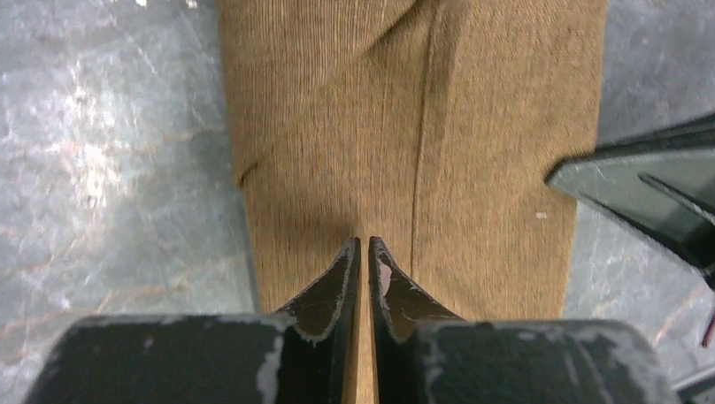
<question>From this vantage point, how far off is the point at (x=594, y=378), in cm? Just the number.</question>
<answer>3.0</answer>
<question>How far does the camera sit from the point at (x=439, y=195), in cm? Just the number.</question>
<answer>17.2</answer>
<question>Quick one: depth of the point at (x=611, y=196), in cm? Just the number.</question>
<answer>17.4</answer>
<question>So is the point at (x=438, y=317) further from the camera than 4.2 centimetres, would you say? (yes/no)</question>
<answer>Yes.</answer>
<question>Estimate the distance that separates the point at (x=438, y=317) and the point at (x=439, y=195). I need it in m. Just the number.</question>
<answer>0.102</answer>
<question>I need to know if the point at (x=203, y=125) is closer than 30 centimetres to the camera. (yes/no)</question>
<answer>Yes.</answer>
